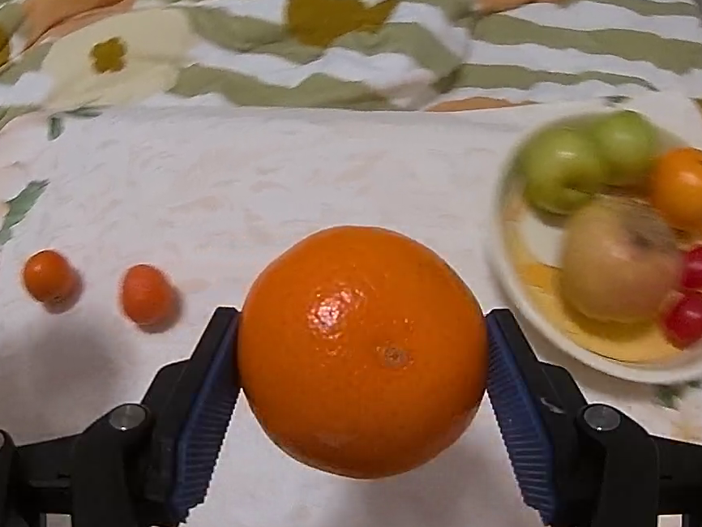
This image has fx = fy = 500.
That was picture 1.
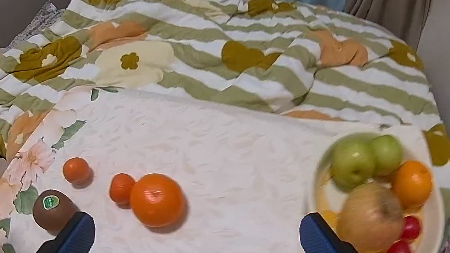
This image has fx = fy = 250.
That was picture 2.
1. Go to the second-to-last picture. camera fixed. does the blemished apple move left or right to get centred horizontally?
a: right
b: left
b
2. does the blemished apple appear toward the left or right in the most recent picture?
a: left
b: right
b
